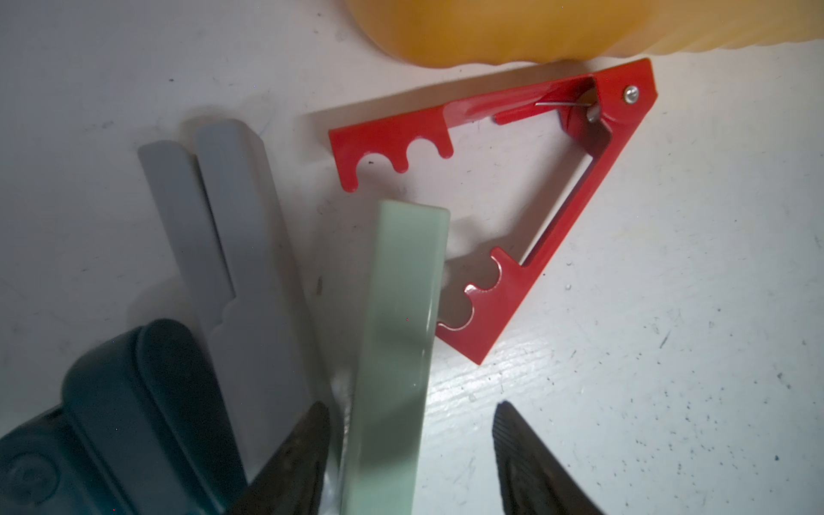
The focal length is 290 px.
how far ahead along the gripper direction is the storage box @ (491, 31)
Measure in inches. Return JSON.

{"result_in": 2.2}

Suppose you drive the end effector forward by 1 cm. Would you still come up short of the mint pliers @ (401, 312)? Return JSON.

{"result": true}

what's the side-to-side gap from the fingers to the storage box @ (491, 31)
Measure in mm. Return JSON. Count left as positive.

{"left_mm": -27}

